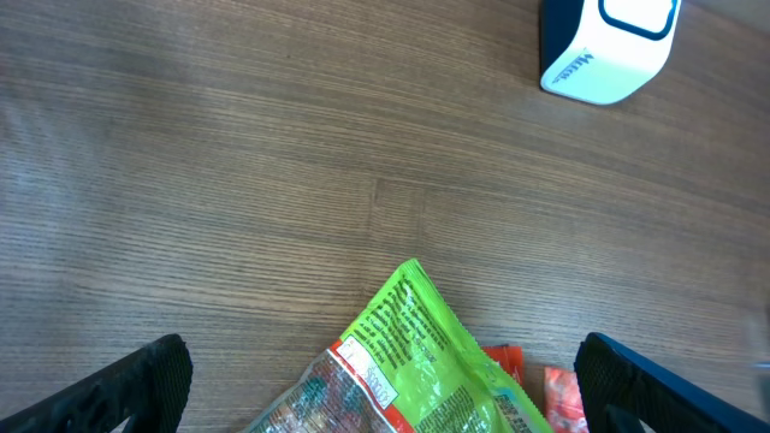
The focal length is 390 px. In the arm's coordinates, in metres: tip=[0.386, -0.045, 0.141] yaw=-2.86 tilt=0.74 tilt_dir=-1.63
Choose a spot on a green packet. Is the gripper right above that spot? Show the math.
Green packet: pixel (404, 378)
Going straight down, the gripper lands at: (309, 328)
Offset right in the image ≈ 0.055 m
Offset up in the image ≈ -0.027 m
Image right, in the arm's axes = (cos(yaw), sin(yaw)) = (cos(-2.86), sin(-2.86)) = (-0.961, -0.278)
Image up, in the arm's axes = (-sin(yaw), cos(yaw)) = (0.278, -0.961)
Move = offset right · image right + offset up · image up = 0.055 · (-0.961, -0.278) + (-0.027) · (0.278, -0.961) = (-0.060, 0.011) m
Goal = tip + move = (0.386, -0.045) + (-0.060, 0.011) = (0.326, -0.034) m
Distance to move = √((-0.060)² + 0.011²) = 0.061 m
Lined up (within 0.02 m)? 0.061 ≥ 0.02, so no
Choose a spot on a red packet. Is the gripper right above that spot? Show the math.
Red packet: pixel (562, 403)
Going straight down, the gripper lands at: (309, 328)
Offset right in the image ≈ 0.166 m
Offset up in the image ≈ -0.047 m
Image right, in the arm's axes = (cos(yaw), sin(yaw)) = (cos(-2.86), sin(-2.86)) = (-0.961, -0.278)
Image up, in the arm's axes = (-sin(yaw), cos(yaw)) = (0.278, -0.961)
Move = offset right · image right + offset up · image up = 0.166 · (-0.961, -0.278) + (-0.047) · (0.278, -0.961) = (-0.173, -0.001) m
Goal = tip + move = (0.386, -0.045) + (-0.173, -0.001) = (0.213, -0.046) m
Distance to move = √((-0.173)² + (-0.001)²) = 0.173 m
Lined up (within 0.02 m)? 0.173 ≥ 0.02, so no
